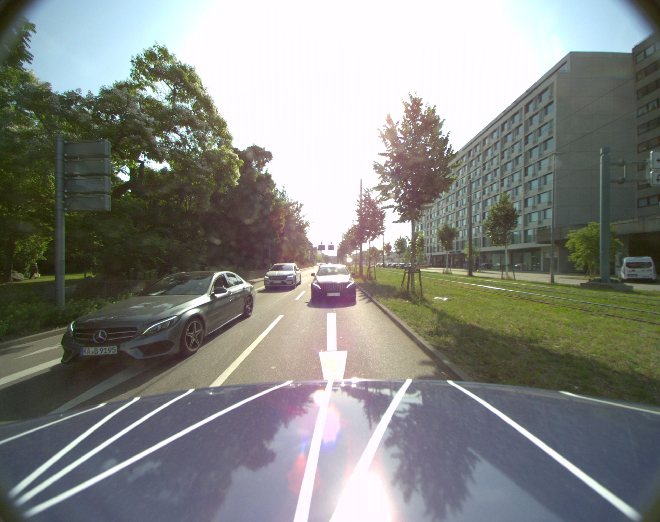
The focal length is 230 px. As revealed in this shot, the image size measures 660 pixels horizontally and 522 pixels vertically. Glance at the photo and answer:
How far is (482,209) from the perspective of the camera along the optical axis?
5402cm

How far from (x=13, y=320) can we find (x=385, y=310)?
914 cm

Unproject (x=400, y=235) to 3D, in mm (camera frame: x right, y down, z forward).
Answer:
(14551, -5829, 48455)

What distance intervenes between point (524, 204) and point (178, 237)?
5360 cm

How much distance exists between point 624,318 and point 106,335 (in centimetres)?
1165

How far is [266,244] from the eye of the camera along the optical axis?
109ft

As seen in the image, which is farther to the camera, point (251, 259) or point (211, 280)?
point (251, 259)

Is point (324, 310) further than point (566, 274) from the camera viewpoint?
No

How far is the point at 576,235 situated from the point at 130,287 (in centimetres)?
4072

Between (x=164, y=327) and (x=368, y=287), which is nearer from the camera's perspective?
(x=164, y=327)

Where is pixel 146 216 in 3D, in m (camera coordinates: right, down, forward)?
(-15.13, -3.88, 18.98)

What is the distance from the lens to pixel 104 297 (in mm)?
9704

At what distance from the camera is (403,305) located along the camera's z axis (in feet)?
26.4

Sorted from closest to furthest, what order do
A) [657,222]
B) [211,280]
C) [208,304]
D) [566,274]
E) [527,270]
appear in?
1. [208,304]
2. [211,280]
3. [657,222]
4. [566,274]
5. [527,270]

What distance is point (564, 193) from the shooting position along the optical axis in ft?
118

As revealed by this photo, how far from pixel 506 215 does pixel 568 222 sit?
1136 inches

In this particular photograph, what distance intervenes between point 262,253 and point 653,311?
1088 inches

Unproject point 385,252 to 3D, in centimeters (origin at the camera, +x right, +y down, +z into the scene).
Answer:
(1410, -282, 5980)

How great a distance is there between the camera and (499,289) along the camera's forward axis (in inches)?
500

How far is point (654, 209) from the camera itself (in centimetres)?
3350

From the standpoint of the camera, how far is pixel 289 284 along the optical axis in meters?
13.7

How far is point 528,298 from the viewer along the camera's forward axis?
9.67 m

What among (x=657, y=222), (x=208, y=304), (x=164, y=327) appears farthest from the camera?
(x=657, y=222)
